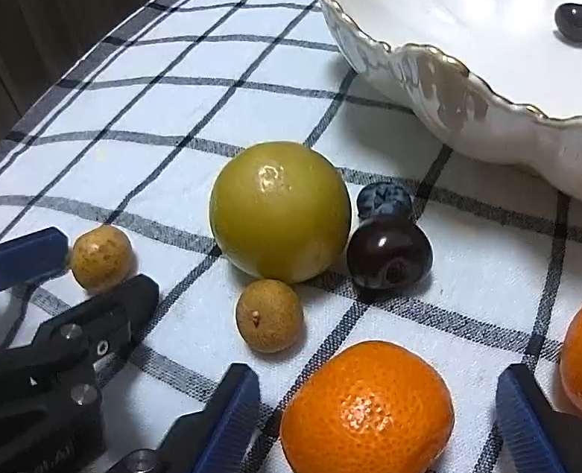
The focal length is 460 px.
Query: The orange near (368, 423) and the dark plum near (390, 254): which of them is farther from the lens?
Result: The dark plum.
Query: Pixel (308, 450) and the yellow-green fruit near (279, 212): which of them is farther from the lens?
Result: The yellow-green fruit near (279, 212).
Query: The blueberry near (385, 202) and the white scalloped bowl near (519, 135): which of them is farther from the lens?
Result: The blueberry.
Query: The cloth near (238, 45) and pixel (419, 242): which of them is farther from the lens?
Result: The cloth near (238, 45).
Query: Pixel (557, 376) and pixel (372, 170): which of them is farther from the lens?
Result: Pixel (372, 170).
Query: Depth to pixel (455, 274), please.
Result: 0.155 metres.
